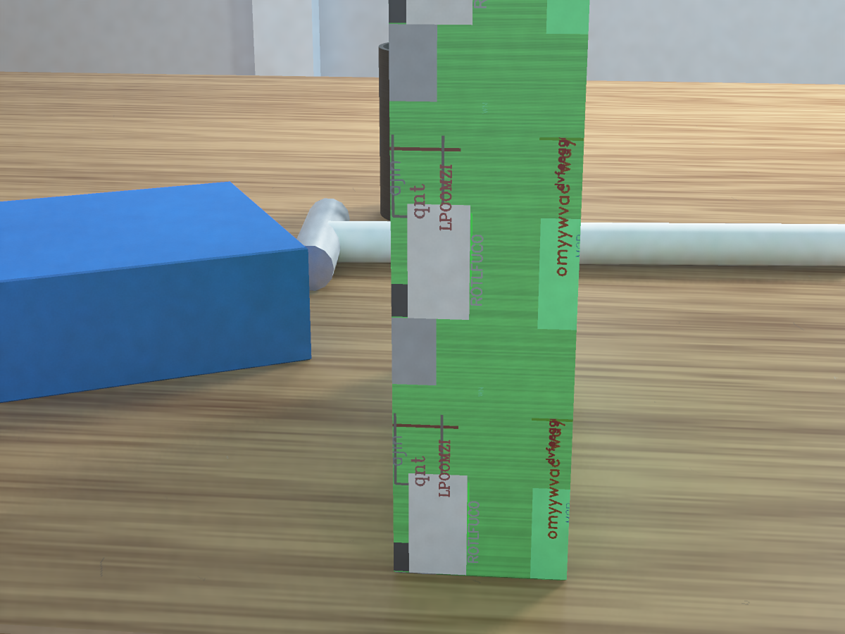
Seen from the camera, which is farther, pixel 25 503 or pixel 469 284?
pixel 25 503

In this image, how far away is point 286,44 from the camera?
321.8 centimetres

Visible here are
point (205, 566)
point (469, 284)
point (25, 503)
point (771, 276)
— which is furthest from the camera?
point (771, 276)

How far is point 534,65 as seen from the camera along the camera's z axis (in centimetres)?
38.2

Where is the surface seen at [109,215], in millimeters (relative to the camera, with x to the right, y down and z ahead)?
(-161, -52, 670)

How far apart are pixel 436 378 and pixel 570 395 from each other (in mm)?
43

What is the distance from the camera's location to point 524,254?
1.314ft

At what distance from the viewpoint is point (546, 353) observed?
0.410 meters

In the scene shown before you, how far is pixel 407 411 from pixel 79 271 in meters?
0.221

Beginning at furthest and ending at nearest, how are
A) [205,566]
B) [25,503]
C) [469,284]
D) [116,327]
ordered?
[116,327], [25,503], [205,566], [469,284]

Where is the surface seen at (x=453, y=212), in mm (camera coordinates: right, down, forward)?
(10, -32, 398)

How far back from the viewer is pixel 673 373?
2.018 feet

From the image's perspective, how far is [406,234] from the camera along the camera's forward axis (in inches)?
15.82

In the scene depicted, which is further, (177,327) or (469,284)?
(177,327)

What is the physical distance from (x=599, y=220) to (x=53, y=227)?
384 millimetres

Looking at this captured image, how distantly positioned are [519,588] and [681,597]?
53 millimetres

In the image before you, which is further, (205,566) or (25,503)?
(25,503)

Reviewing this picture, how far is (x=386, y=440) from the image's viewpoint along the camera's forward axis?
0.544 metres

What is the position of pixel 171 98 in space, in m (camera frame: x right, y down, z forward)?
(-0.260, -0.225, 1.348)

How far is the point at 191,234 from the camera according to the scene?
25.05 inches

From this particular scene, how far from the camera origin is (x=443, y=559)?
43.8 cm

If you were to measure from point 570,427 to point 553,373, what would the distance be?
0.063 feet

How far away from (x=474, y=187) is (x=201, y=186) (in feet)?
1.203
